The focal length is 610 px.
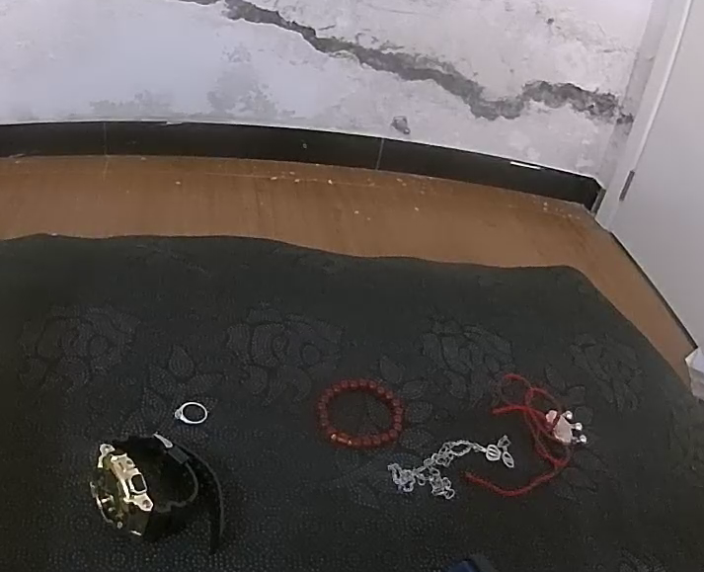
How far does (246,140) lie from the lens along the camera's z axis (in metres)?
1.681

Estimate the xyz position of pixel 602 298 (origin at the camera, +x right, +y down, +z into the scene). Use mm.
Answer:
(297, 4, 671)

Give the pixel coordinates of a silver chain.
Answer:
(440, 457)

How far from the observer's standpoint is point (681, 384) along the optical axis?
0.583 metres

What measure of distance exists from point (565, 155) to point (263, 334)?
1728mm

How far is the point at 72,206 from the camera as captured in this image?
136.2 cm

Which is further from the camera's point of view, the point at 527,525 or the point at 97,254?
the point at 97,254

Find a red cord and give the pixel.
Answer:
[522, 489]

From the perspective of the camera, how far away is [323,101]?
5.496 ft

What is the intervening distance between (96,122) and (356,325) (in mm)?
1327

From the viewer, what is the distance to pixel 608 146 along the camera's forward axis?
1922 mm

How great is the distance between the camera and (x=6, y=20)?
50.93 inches

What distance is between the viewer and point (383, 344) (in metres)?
0.506

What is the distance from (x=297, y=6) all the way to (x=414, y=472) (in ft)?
4.620

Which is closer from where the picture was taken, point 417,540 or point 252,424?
point 417,540

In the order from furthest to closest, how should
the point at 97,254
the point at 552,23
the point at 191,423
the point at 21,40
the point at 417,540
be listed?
the point at 552,23 > the point at 21,40 > the point at 97,254 > the point at 191,423 > the point at 417,540

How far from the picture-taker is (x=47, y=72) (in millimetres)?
1415

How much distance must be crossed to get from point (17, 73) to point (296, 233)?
2.864 ft

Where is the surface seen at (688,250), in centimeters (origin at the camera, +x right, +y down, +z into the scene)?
(101.3, -14.6, 160.4)

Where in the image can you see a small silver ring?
(192, 410)
